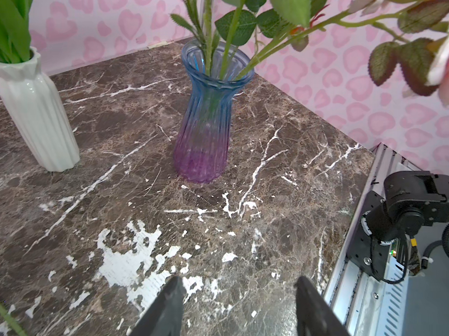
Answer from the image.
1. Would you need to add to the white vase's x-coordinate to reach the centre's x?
yes
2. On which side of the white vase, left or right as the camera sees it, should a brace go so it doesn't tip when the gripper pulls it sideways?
right
